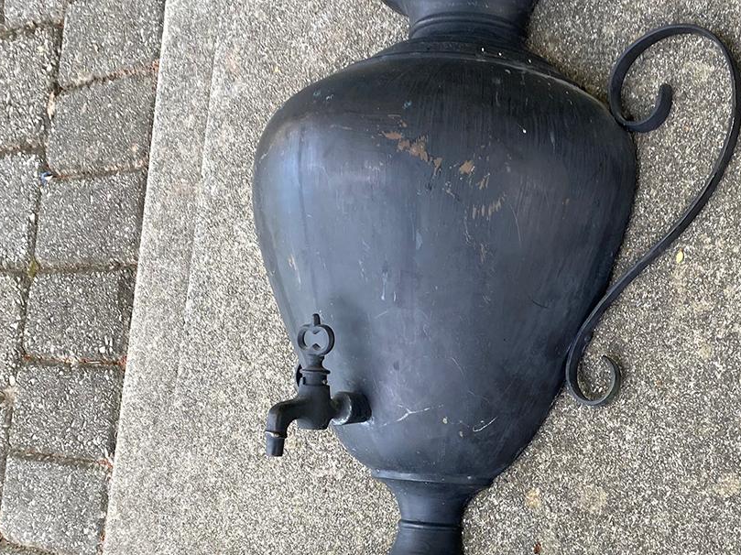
**Question:** width check, the scrolled metal handle seen at (681, 219) vs 9.4 in: is it wider
A: Yes
B: No
**Answer:** B: No

**Question:** What's the span of the spigot spout seen at (313, 394) along its longest direction?
A: 6.8 in
B: 2.6 in
C: 4.2 in
D: 1.6 in
**Answer:** C: 4.2 in

**Question:** longest dimension the scrolled metal handle seen at (681, 219)
A: 2.6 in
B: 7.4 in
C: 12.7 in
D: 4.4 in
**Answer:** C: 12.7 in

**Question:** Could you work out the distance between the scrolled metal handle seen at (681, 219) and the urn-shaped vessel seen at (441, 255)?
A: 4.1 in
B: 1.1 in
C: 7.9 in
D: 2.1 in
**Answer:** C: 7.9 in

